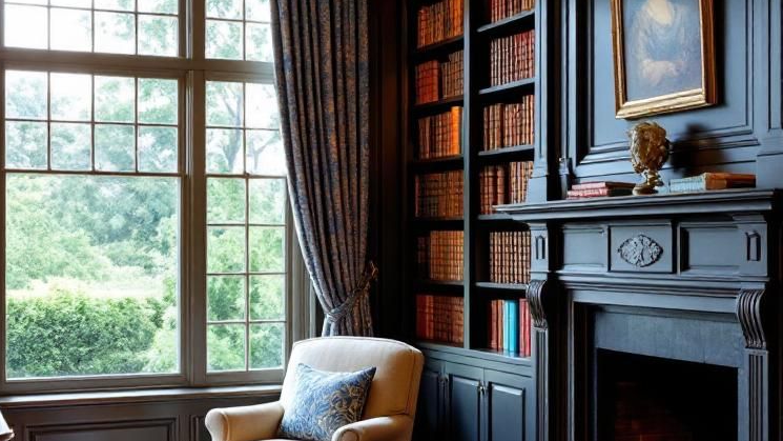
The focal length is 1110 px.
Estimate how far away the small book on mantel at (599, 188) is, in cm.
431.6
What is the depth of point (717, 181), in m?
3.69
